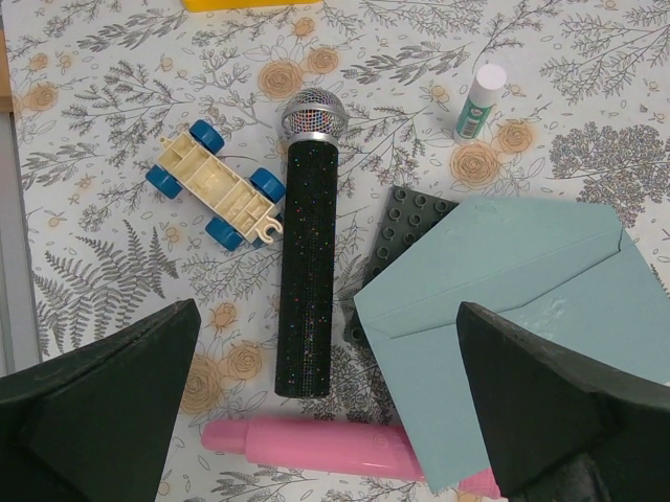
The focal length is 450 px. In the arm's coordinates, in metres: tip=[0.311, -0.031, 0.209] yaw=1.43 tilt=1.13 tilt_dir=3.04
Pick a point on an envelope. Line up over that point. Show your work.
Envelope: at (532, 256)
Going straight down, the gripper lands at: (348, 347)
Gap right in the picture ≈ 0.135 m
Gap up in the picture ≈ 0.063 m
Picture right, in the arm's axes = (cos(yaw), sin(yaw)) = (cos(1.43), sin(1.43)) = (0.140, 0.990)
Picture up, in the arm's axes = (-sin(yaw), cos(yaw)) = (-0.990, 0.140)
Move = gap right × picture right + gap up × picture up = 0.135 × (0.140, 0.990) + 0.063 × (-0.990, 0.140) = (-0.043, 0.142) m
New position = tip + move = (0.311, -0.031) + (-0.043, 0.142) = (0.268, 0.111) m
Length of the move = √((-0.043)² + 0.142²) = 0.148 m
Already lined up (within 0.02 m)? 0.148 ≥ 0.02, so no
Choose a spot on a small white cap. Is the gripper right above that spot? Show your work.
Small white cap: at (489, 81)
Going straight down, the gripper lands at: (348, 347)
Gap right in the picture ≈ 0.097 m
Gap up in the picture ≈ 0.164 m
Picture right, in the arm's axes = (cos(yaw), sin(yaw)) = (cos(1.43), sin(1.43)) = (0.140, 0.990)
Picture up, in the arm's axes = (-sin(yaw), cos(yaw)) = (-0.990, 0.140)
Move = gap right × picture right + gap up × picture up = 0.097 × (0.140, 0.990) + 0.164 × (-0.990, 0.140) = (-0.149, 0.119) m
New position = tip + move = (0.311, -0.031) + (-0.149, 0.119) = (0.162, 0.088) m
Length of the move = √((-0.149)² + 0.119²) = 0.191 m
Lined up (within 0.02 m)? 0.191 ≥ 0.02, so no
